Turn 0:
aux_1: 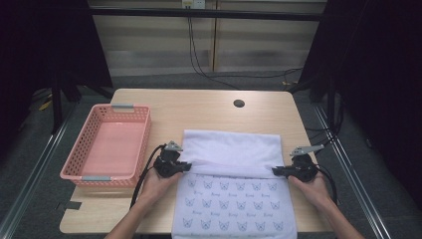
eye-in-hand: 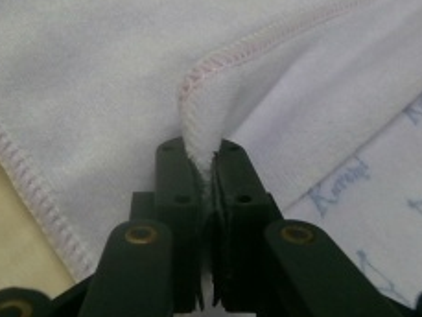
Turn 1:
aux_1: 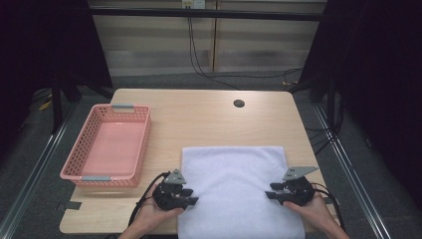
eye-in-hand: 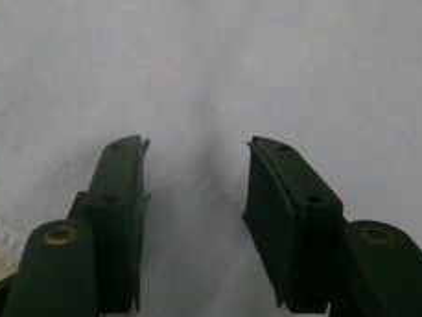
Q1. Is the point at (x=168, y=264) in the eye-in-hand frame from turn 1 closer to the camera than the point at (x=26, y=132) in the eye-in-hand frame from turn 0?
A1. no

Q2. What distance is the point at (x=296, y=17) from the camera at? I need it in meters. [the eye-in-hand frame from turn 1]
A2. 0.191

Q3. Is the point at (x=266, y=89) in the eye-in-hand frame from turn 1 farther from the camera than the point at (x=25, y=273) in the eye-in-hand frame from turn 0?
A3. yes

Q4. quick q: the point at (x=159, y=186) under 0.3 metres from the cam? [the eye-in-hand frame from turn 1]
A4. yes

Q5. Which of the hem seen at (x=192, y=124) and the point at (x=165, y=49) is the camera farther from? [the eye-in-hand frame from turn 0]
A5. point at (x=165, y=49)

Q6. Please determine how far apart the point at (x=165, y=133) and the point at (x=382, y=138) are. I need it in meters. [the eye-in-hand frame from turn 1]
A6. 0.098

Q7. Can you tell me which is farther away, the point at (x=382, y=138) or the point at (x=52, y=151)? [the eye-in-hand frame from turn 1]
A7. point at (x=382, y=138)

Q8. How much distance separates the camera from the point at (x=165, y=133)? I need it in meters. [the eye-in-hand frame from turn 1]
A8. 0.137

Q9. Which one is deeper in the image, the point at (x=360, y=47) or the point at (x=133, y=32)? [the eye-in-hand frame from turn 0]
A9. point at (x=360, y=47)

